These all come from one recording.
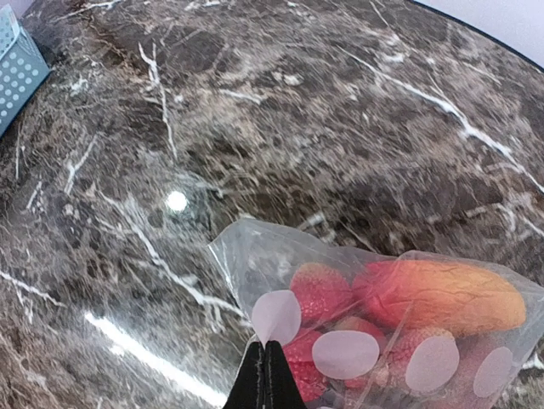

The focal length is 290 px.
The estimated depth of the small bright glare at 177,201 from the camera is 23.8 cm.
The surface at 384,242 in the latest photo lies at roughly 20.8 cm from the camera.
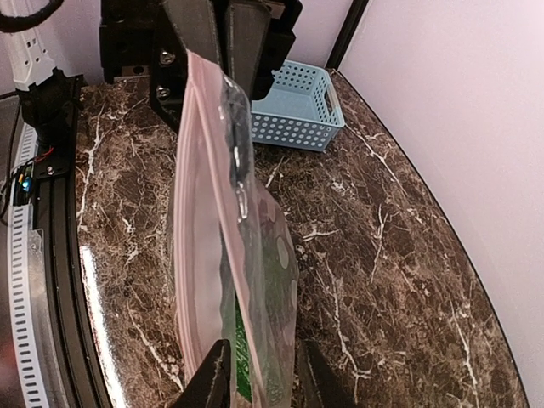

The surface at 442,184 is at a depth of 59.1 cm.
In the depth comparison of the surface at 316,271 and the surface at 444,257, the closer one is the surface at 316,271.
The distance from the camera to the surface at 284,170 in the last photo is 52.9 cm.
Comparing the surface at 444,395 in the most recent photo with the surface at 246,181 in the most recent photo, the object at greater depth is the surface at 444,395 in the most recent photo.
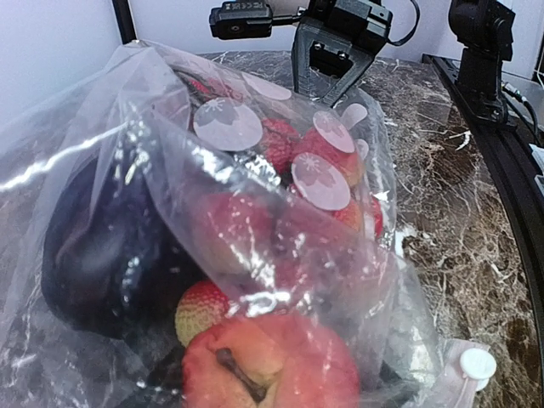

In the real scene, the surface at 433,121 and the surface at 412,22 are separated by 34.5 cm, point to point.
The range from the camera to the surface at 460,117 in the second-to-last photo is 51.3 cm.
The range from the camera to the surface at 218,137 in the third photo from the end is 24.5 cm.
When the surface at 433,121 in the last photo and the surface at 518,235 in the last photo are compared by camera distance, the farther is the surface at 433,121 in the last photo.
